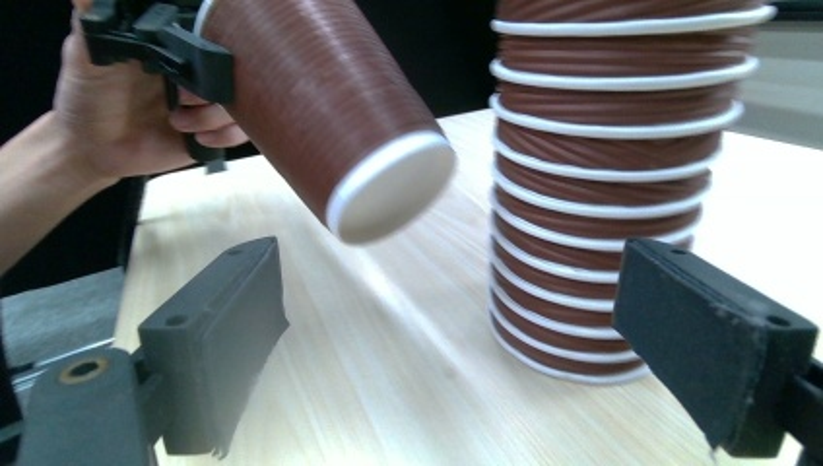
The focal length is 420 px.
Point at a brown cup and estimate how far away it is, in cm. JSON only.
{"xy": [332, 115], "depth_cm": 15.7}
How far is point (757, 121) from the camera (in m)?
1.261
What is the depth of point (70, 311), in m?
1.202
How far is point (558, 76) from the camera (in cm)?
13.5
